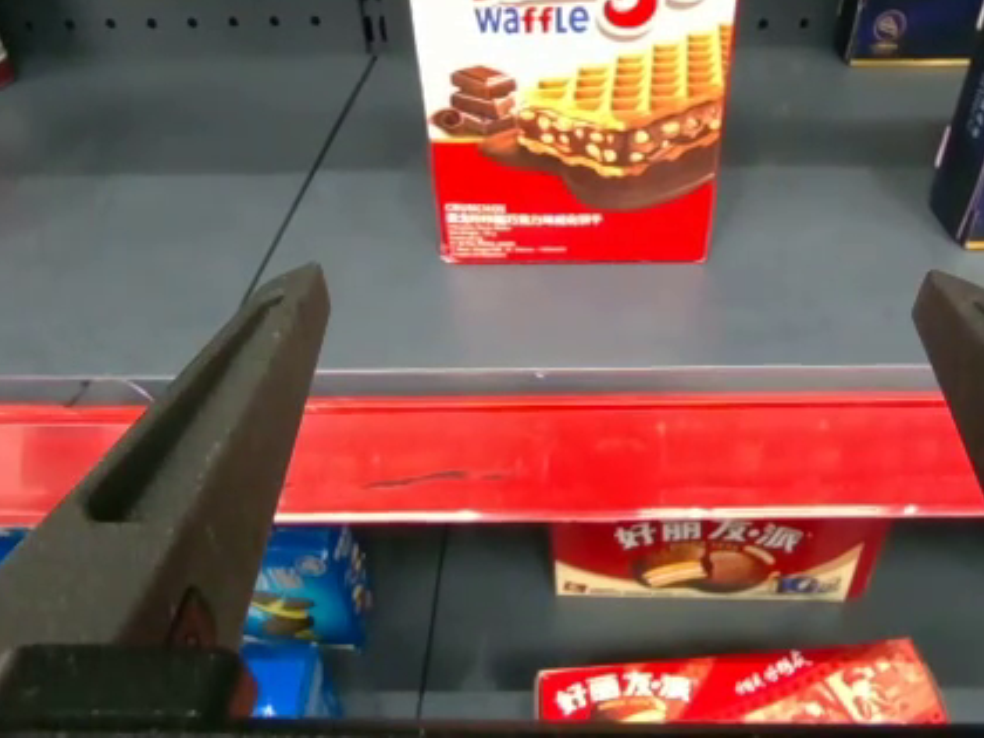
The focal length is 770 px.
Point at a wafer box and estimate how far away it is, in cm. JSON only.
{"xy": [577, 69], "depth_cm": 23.4}
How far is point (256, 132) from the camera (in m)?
0.372
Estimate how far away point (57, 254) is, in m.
0.290
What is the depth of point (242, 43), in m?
0.494
